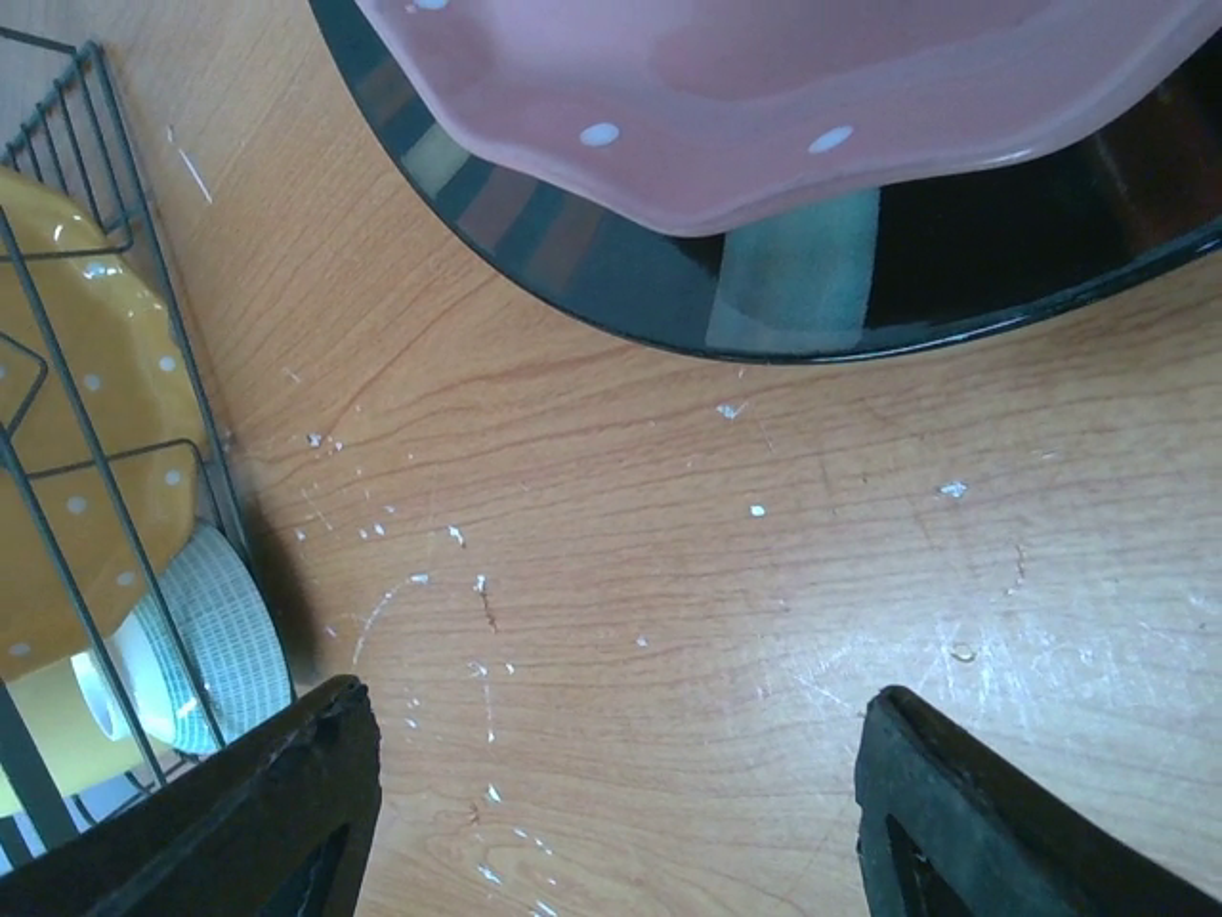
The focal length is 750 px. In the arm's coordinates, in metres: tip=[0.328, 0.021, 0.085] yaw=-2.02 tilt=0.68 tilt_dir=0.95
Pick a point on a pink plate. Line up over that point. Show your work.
Pink plate: pixel (697, 115)
Spot straight below the gripper: (859, 505)
Error right in the picture ~ -0.021 m
Error up in the picture ~ 0.072 m
Picture right, in the arm's axes = (cos(yaw), sin(yaw)) = (cos(-2.02), sin(-2.02)) = (-0.434, -0.901)
Picture up, in the arm's axes = (-sin(yaw), cos(yaw)) = (0.901, -0.434)
Move = error right * picture right + error up * picture up = -0.021 * (-0.434, -0.901) + 0.072 * (0.901, -0.434) = (0.074, -0.012) m
Target = tip + move = (0.328, 0.021) + (0.074, -0.012) = (0.402, 0.009) m
Length of the move = sqrt(0.074**2 + (-0.012)**2) = 0.075 m
Lined up to begin with (within 0.02 m)? 0.075 >= 0.02, so no
